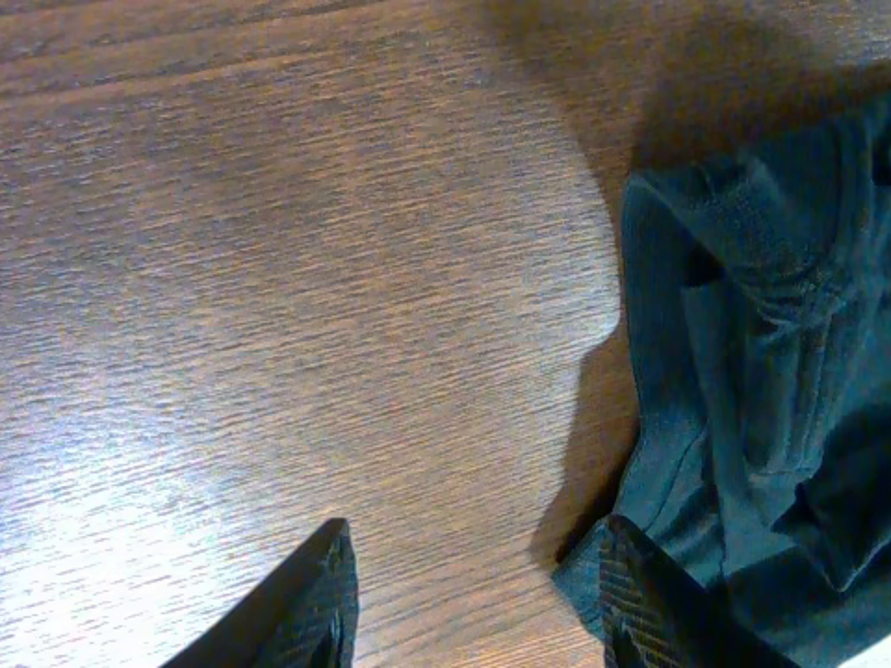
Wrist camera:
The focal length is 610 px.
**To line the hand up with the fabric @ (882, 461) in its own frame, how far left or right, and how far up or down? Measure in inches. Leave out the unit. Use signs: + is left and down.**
(-4.2, 1.1)

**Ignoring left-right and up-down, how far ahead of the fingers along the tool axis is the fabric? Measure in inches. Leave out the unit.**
2.2

